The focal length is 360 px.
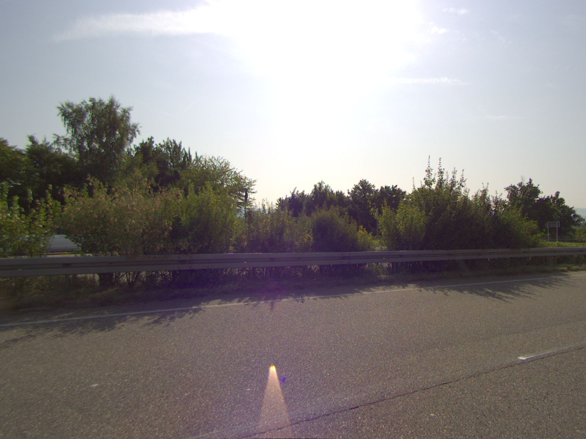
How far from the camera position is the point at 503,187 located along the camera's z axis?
5434 centimetres

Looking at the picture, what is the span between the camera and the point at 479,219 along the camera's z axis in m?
11.8

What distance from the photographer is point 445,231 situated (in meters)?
11.1

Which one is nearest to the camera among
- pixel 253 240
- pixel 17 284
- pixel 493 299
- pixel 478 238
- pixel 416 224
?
pixel 17 284

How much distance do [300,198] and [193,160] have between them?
2803cm

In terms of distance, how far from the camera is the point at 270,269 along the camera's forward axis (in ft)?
29.1

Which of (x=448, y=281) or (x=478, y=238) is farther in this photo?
(x=478, y=238)

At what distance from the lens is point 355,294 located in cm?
749

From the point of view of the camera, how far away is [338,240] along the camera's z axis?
923 centimetres

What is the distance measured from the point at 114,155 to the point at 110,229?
2387cm

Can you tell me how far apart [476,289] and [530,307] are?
1.74 meters

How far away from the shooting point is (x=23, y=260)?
5.98 metres

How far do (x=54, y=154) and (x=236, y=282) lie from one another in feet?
85.4

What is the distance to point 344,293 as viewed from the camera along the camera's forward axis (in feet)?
24.2

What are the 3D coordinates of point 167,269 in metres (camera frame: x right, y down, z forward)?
(-2.61, 1.01, 7.51)

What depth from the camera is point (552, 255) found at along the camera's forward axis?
14.5 meters

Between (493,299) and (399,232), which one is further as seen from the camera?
(399,232)

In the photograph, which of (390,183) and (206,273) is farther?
(390,183)

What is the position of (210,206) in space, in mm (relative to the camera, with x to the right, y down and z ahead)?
(-1785, -263, 7749)

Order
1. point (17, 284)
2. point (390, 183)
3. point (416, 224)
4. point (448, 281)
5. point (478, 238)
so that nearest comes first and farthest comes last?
point (17, 284), point (448, 281), point (416, 224), point (478, 238), point (390, 183)

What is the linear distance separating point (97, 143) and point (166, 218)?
2433cm

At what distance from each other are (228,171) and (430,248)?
3439 centimetres

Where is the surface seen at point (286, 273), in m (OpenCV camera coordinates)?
(-0.17, 1.25, 8.69)
